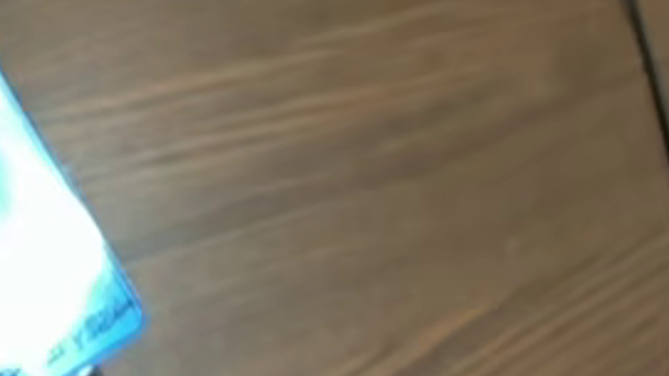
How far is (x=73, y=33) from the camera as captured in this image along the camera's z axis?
0.387 m

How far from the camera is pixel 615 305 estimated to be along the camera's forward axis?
1.562 feet

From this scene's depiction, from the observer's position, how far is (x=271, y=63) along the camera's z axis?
42.8cm

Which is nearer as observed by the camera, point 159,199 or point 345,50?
point 159,199

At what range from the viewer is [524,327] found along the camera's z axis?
450mm

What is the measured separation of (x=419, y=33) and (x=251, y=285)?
17.9cm

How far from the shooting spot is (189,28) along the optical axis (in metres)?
0.414

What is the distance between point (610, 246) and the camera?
485 millimetres

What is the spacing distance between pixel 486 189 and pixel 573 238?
5.7 centimetres

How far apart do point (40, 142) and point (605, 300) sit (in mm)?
314

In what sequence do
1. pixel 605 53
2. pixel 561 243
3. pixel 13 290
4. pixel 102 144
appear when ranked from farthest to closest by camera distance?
pixel 605 53, pixel 561 243, pixel 102 144, pixel 13 290

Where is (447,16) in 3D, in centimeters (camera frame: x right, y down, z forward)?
(6.3, -10.0, 48.1)

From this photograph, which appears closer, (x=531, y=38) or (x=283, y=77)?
(x=283, y=77)

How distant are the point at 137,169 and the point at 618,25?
0.317 metres

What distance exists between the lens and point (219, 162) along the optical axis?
403 millimetres

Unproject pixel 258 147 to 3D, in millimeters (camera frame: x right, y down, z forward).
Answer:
(-40, -21, 413)

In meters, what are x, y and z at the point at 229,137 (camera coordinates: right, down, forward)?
(-0.054, -0.026, 0.408)

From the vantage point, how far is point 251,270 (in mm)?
396

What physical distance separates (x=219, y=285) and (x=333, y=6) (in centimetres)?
17.1

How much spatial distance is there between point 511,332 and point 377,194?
0.329 ft

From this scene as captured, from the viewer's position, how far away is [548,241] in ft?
1.540

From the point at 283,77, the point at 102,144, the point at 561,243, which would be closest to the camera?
the point at 102,144

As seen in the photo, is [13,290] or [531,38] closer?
[13,290]
